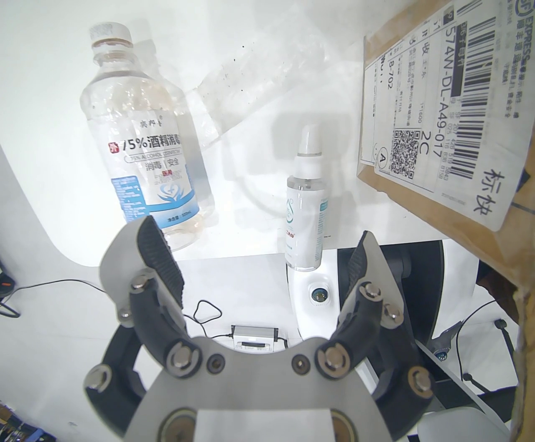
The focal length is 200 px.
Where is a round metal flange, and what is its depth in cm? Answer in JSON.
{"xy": [179, 425], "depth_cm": 4.5}
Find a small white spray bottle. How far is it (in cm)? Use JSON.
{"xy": [307, 189], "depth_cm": 17.3}
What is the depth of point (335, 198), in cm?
21.1
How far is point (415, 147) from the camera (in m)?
0.104
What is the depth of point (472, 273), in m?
0.564
